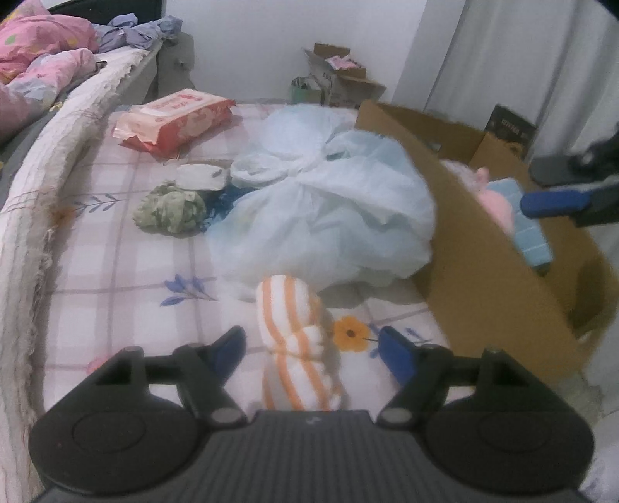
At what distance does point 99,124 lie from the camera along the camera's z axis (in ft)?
1.160

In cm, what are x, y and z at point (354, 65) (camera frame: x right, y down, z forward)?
(27.0, -122.1, 147.6)

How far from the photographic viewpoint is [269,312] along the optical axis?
0.196 meters

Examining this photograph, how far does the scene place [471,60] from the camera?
113.8 cm

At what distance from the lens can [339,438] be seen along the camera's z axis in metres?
0.053

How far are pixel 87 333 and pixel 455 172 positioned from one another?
526 millimetres

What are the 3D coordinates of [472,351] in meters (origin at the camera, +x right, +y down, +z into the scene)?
(0.147, 0.081, 0.224)

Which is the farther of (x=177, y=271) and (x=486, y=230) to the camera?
(x=177, y=271)

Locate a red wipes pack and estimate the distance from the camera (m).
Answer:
(174, 120), 0.340 m

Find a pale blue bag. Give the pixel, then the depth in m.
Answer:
(333, 209), 0.215 m

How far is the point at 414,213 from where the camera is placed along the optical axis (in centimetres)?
20.4

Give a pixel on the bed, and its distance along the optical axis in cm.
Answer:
[116, 271], 22.7 cm

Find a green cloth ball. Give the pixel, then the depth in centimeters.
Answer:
(170, 209), 25.3 centimeters

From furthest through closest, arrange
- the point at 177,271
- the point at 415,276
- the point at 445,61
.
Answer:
1. the point at 445,61
2. the point at 415,276
3. the point at 177,271

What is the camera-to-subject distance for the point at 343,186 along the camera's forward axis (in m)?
0.206

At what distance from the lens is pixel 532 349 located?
6.44 inches

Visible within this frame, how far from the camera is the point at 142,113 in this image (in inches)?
13.37

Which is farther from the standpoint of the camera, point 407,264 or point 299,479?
point 407,264

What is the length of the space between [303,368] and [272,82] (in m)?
2.016

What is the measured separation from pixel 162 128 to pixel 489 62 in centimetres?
163.1

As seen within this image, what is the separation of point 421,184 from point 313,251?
103 millimetres

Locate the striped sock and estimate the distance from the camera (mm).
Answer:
[294,341], 181 mm
